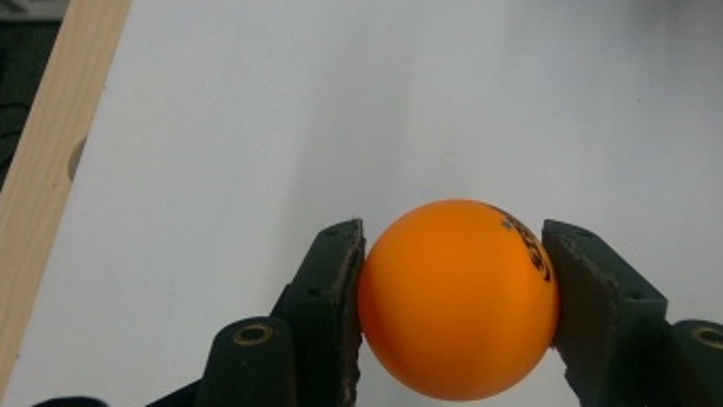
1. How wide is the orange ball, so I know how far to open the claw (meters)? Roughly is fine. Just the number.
0.03
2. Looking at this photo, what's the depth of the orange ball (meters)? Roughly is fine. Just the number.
0.07
